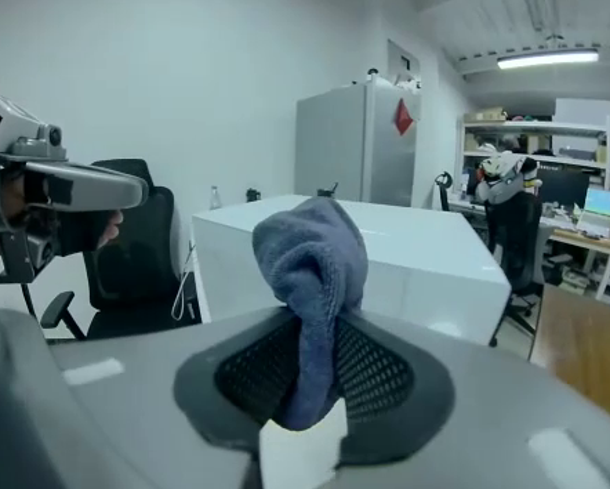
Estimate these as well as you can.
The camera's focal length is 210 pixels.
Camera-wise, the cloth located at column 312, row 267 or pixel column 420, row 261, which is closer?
cloth located at column 312, row 267
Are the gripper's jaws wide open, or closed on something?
Closed on something
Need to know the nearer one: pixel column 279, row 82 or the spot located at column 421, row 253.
spot located at column 421, row 253
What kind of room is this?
An office or lab workspace
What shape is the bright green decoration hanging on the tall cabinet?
It's red, not green; diamond-shaped
